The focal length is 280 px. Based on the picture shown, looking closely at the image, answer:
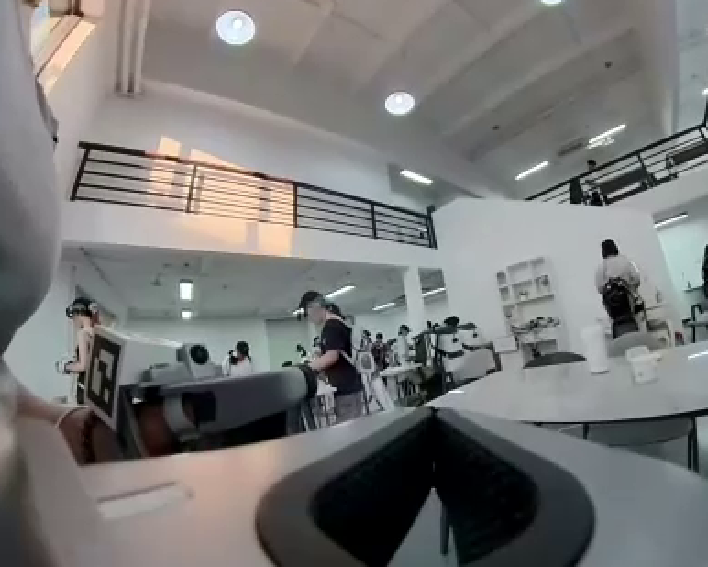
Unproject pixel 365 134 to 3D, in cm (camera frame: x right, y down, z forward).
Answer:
(12.4, -304.4, 537.5)

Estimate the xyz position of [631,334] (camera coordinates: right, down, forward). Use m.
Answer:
(1.321, 0.277, 0.906)

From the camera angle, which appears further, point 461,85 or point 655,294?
point 461,85

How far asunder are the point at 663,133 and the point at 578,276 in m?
6.113

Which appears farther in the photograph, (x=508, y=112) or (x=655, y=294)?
(x=508, y=112)

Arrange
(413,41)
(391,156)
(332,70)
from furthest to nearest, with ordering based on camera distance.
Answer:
(391,156)
(332,70)
(413,41)

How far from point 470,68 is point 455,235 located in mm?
3570

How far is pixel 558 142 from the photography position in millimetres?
5924

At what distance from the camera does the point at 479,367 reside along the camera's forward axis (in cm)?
217.7

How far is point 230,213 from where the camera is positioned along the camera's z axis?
3874 mm

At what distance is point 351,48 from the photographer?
4.239 m

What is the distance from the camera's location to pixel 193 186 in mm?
3597

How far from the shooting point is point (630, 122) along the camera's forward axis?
444.2cm

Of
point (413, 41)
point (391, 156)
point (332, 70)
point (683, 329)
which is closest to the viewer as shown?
point (683, 329)

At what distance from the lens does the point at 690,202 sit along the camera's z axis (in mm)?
2327

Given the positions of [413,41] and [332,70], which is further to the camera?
[332,70]

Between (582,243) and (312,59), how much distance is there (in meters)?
5.642

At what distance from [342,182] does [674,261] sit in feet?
21.919

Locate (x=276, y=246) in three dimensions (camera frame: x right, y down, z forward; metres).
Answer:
(-1.056, -0.483, 3.834)

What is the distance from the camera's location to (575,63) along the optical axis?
362.7 cm

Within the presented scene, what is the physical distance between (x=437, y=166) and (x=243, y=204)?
4.766 m

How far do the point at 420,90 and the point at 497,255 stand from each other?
4.005 metres

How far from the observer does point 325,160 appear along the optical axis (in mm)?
4892
